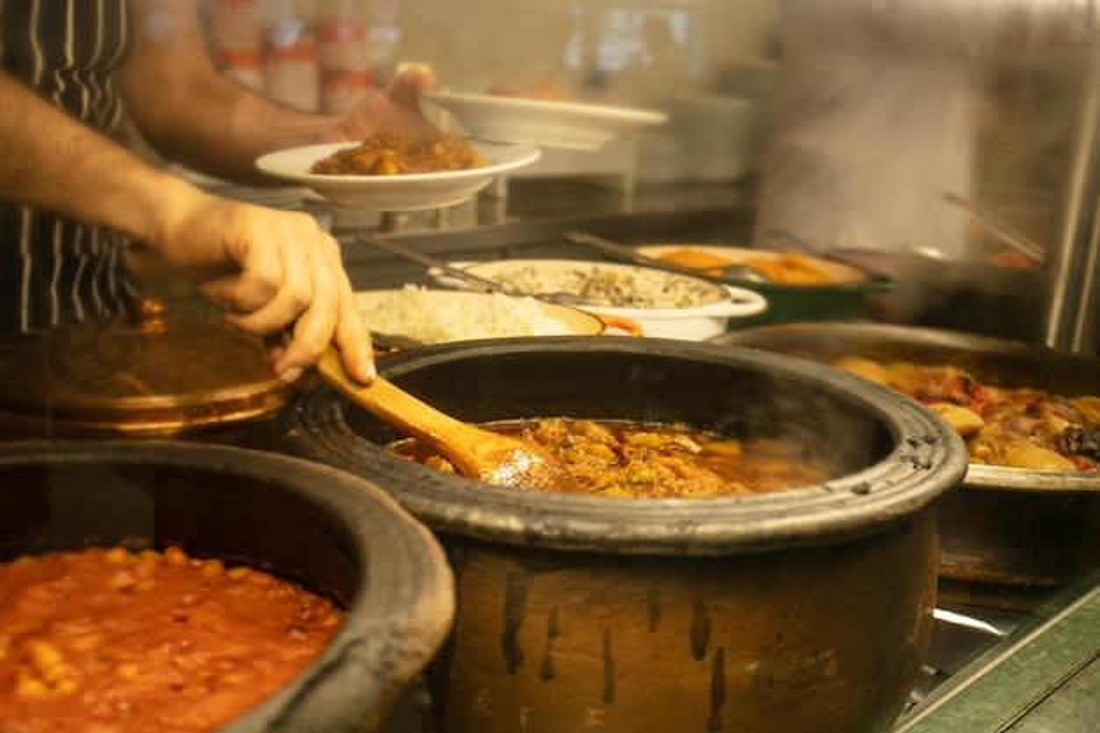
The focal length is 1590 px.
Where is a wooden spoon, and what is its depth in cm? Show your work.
Position in the image: (454, 435)
Edge pixels: (317, 368), (577, 491)
Span in the image = sqrt((577 - 317)^2 + (491 - 368)^2) = 288 px
True span: about 15.9 cm
Depth = focal length * true span / span in the image = 1590 * 15.9 / 288 = 87.8 cm
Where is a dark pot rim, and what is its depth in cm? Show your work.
Position in the image: (649, 521)
Edge pixels: (285, 447), (960, 478)
Span in the image = sqrt((960 - 285)^2 + (478 - 447)^2) = 676 px
True span: about 32.9 cm
Depth = focal length * true span / span in the image = 1590 * 32.9 / 676 = 77.4 cm
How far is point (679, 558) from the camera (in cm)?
75.6
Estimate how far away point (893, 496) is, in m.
0.792
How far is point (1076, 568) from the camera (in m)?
1.055
